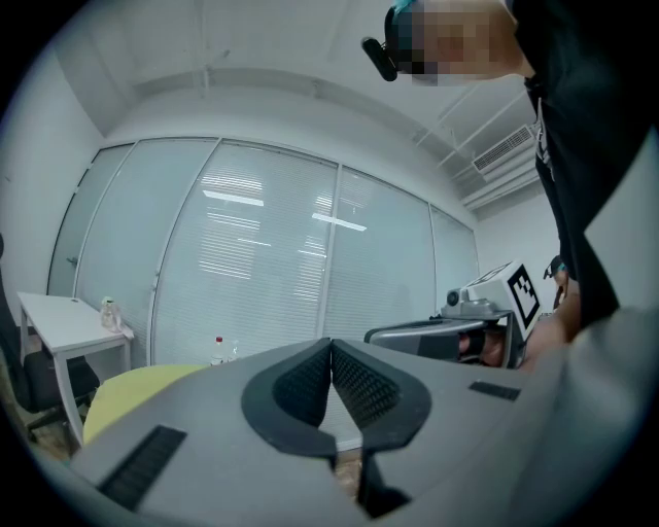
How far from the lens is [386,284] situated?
1.135 m

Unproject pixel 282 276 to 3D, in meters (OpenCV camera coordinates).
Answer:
(-0.293, 0.085, 0.947)

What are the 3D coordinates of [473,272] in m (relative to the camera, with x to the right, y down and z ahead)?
(1.813, 0.119, 1.548)

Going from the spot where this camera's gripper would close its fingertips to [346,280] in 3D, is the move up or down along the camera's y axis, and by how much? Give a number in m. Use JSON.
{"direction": "down", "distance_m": 0.068}

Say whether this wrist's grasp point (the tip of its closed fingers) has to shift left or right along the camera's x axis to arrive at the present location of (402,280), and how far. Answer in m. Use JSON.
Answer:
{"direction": "right", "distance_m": 0.579}

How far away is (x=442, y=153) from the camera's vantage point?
1696 millimetres

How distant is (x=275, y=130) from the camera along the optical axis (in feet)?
3.803

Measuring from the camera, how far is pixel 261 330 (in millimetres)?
848

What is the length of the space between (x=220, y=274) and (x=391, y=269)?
47.60 inches

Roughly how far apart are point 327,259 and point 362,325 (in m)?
0.517

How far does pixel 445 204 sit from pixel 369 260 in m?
1.440

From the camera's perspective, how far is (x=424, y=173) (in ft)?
5.354

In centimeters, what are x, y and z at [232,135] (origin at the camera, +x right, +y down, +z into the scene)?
(-85.9, -112.9, 100.6)

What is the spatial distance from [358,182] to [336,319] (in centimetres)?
115.0

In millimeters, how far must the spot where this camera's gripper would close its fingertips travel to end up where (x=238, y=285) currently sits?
945

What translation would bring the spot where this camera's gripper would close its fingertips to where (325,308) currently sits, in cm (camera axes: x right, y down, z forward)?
(-3.1, 23.9, 86.2)

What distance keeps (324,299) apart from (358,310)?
0.840 feet

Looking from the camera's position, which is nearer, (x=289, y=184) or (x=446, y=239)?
(x=289, y=184)

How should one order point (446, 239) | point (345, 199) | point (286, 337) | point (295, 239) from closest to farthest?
1. point (286, 337)
2. point (295, 239)
3. point (345, 199)
4. point (446, 239)

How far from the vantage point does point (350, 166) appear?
1275mm

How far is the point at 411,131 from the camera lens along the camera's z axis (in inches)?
65.84

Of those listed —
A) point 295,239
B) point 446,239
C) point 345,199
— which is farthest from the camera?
point 446,239

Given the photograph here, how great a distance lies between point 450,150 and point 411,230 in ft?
5.277

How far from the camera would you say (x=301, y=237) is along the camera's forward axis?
103.1 centimetres

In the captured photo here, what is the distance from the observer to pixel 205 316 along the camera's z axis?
30.30 inches

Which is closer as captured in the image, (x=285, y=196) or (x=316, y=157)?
(x=285, y=196)

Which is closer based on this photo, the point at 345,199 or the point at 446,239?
the point at 345,199
